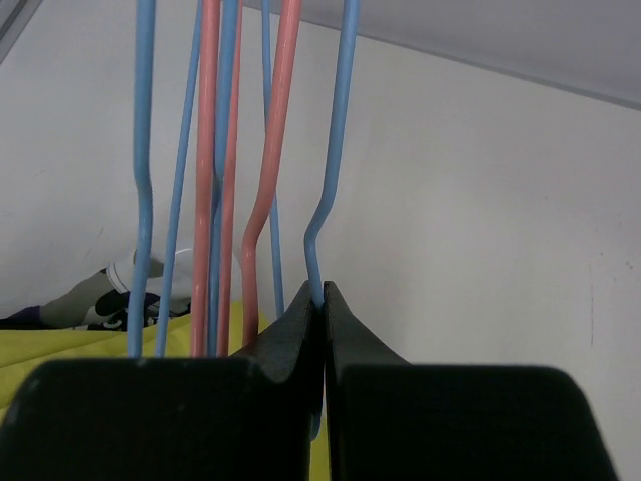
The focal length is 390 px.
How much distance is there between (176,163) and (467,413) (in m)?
0.50

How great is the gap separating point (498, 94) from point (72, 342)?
1.837 ft

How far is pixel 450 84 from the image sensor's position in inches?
21.24

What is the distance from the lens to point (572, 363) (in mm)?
421

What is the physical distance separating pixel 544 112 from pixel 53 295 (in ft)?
2.14

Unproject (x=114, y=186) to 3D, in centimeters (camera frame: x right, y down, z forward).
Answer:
(-25.7, -6.8, 47.5)

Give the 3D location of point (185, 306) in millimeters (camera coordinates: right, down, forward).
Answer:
(-116, 53, 326)

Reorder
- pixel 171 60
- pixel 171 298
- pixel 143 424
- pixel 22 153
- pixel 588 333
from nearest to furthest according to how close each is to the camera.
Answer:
pixel 143 424, pixel 171 298, pixel 588 333, pixel 22 153, pixel 171 60

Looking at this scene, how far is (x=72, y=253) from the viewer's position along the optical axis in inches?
17.54

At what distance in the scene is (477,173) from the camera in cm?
49.4

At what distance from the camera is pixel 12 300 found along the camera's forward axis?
42.6cm

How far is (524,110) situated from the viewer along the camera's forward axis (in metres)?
0.53

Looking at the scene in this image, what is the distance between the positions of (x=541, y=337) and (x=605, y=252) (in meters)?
0.14

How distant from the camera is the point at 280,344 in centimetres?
8.8

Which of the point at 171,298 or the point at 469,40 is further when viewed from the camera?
the point at 469,40

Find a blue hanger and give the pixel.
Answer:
[331, 180]

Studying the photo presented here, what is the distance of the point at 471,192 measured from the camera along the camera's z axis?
0.48 meters

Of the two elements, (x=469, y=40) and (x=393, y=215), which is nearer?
(x=393, y=215)
